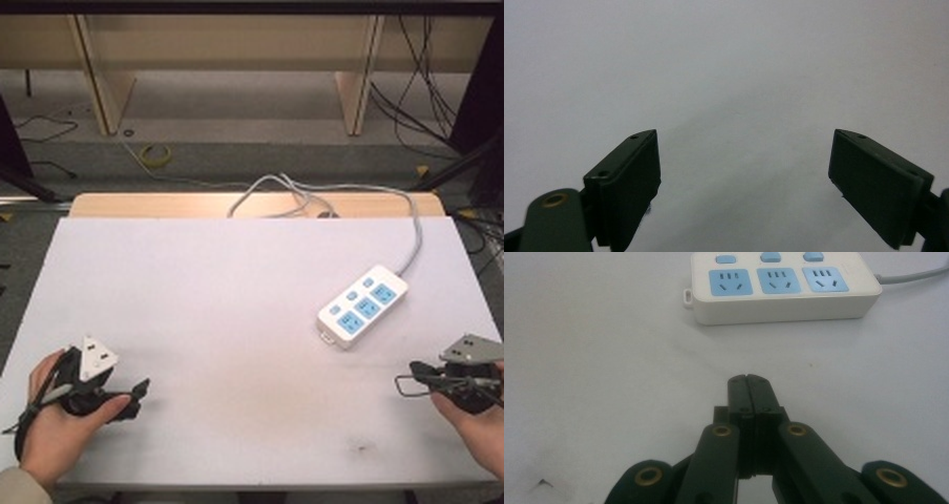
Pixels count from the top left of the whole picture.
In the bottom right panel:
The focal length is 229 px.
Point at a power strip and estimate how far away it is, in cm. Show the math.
Location: (782, 284)
Edges: (691, 288), (881, 288)
Size in the image = 881 - 691 = 190 px
Real size: about 16.6 cm
Depth = focal length * real size / size in the image = 229 * 16.6 / 190 = 20.0 cm
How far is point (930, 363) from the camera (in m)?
0.197
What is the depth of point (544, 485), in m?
0.137
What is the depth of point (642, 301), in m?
0.217
